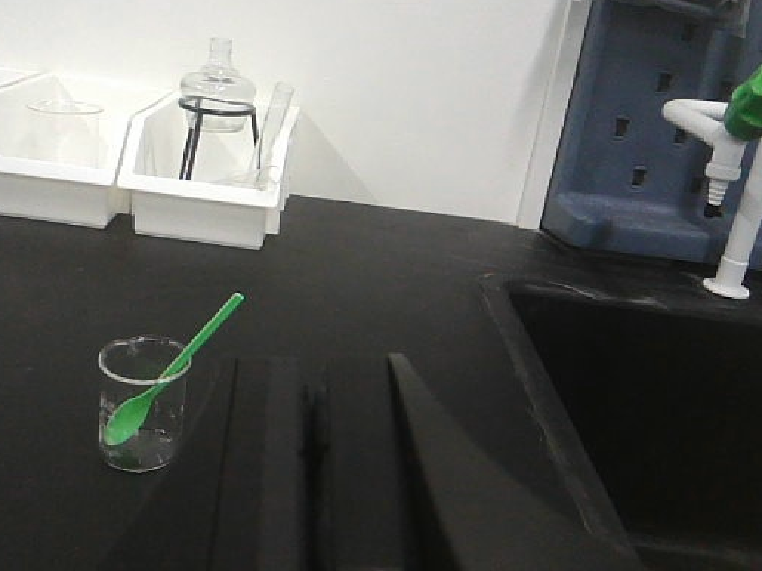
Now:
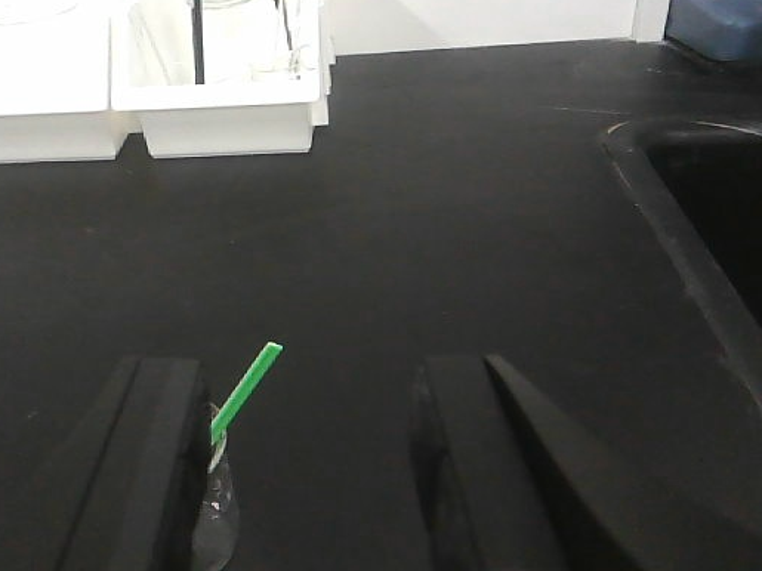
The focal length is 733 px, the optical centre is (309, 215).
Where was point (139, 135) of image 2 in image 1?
[127, 215]
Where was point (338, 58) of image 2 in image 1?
[291, 195]
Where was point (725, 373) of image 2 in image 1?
[529, 419]
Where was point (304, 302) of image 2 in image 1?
[241, 337]
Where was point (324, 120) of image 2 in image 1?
[275, 230]
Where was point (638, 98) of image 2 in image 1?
[511, 261]
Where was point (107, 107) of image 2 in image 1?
[112, 182]
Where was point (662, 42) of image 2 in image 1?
[537, 230]
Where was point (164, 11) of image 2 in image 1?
[168, 129]
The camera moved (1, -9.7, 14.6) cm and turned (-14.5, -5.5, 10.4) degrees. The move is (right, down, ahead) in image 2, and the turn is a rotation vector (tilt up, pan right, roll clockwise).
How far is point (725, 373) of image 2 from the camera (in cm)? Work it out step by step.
In image 1: (529, 419)
Lens distortion: small
With the camera's turn undone = (529, 419) rotated by (14.5, 5.5, -10.4) degrees = (617, 184)
Shift in y = 184 - 373 = -189 px
Pixels from centre = 184 - 215 = -31 px
Depth = (focal length * move down - pixels from centre * move ahead) / shift = (733 * (-9.7) - (-31) * 14.6) / (-189) = (-7110.1 - (-452.6)) / (-189) = -6657.5 / (-189) = 35.2 cm
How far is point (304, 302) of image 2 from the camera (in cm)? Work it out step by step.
In image 1: (241, 337)
Lens distortion: small
With the camera's turn undone = (241, 337) rotated by (14.5, 5.5, -10.4) degrees = (318, 155)
Shift in y = 155 - 302 = -147 px
Pixels from centre = 155 - 215 = -60 px
Depth = (focal length * move down - pixels from centre * move ahead) / shift = (733 * (-9.7) - (-60) * 14.6) / (-147) = (-7110.1 - (-876)) / (-147) = -6234.1 / (-147) = 42.4 cm
